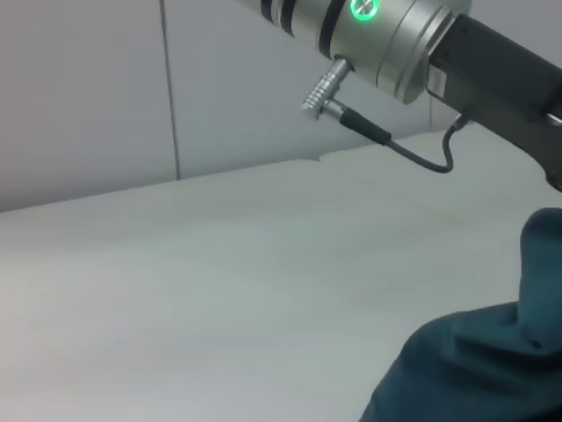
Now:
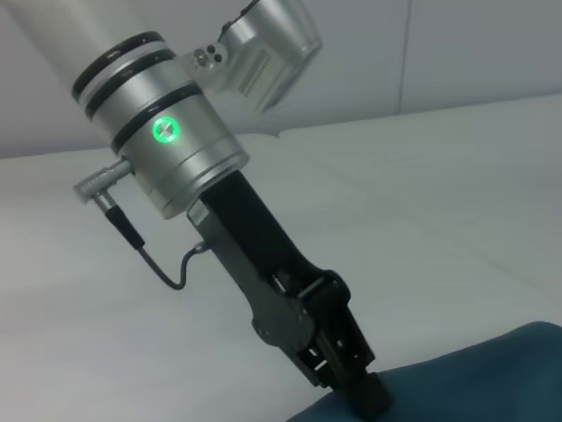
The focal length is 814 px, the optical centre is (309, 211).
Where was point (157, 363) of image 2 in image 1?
[242, 360]
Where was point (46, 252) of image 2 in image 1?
[125, 276]
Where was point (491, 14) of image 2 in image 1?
[510, 29]
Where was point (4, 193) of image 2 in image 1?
[78, 229]
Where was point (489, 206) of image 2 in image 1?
[528, 206]
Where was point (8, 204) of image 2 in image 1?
[83, 237]
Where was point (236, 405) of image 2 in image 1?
[319, 389]
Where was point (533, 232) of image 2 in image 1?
out of view
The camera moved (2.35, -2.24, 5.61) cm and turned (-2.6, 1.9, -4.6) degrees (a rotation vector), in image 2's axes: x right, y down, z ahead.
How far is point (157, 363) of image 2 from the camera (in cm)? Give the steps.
In image 1: (242, 360)
Lens distortion: small
Without the rotation = (242, 360) rotated by (2.6, -1.9, 4.6) degrees = (205, 316)
Parallax in x = 205 − 157 = 48 px
Pixels from centre = 205 − 309 = -104 px
Depth = (focal length × move right − pixels from centre × move ahead) / parallax = (814 × 2.35 − (-104) × 5.61) / 48 = (1912.9 − (-583.44)) / 48 = 2496.34 / 48 = 52.0 cm
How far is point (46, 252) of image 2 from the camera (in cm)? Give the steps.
In image 1: (125, 276)
Lens distortion: small
Without the rotation = (125, 276) rotated by (2.6, -1.9, 4.6) degrees = (94, 223)
Parallax in x = 94 − 46 = 48 px
Pixels from centre = 94 − 309 = -215 px
Depth = (focal length × move right − pixels from centre × move ahead) / parallax = (814 × 2.35 − (-215) × 5.61) / 48 = (1912.9 − (-1206.15)) / 48 = 3119.05 / 48 = 65.0 cm
